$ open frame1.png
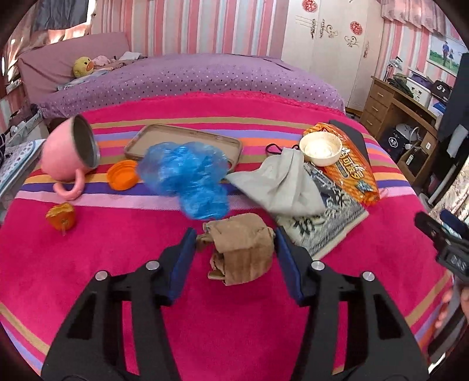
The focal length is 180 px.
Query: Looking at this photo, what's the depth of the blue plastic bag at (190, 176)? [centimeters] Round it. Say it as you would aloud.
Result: fourteen centimetres
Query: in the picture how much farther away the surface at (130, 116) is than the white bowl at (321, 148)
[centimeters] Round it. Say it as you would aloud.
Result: five centimetres
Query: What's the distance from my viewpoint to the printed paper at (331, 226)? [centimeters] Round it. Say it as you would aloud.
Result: fourteen centimetres
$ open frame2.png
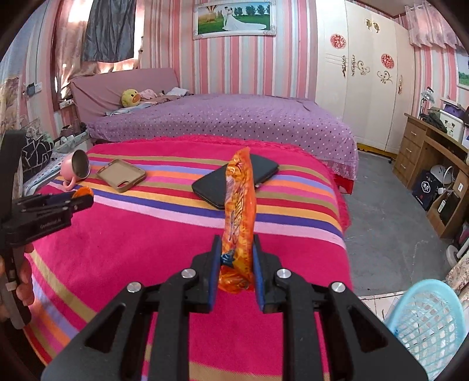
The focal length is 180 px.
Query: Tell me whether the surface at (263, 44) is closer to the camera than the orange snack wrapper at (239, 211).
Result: no
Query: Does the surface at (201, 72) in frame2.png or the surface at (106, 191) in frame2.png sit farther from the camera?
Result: the surface at (201, 72) in frame2.png
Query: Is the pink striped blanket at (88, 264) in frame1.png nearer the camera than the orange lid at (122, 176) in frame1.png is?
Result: yes
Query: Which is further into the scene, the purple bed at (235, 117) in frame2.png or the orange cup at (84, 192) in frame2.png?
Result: the purple bed
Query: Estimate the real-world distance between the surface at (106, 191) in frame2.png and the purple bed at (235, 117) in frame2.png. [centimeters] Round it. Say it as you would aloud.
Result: eighty-three centimetres
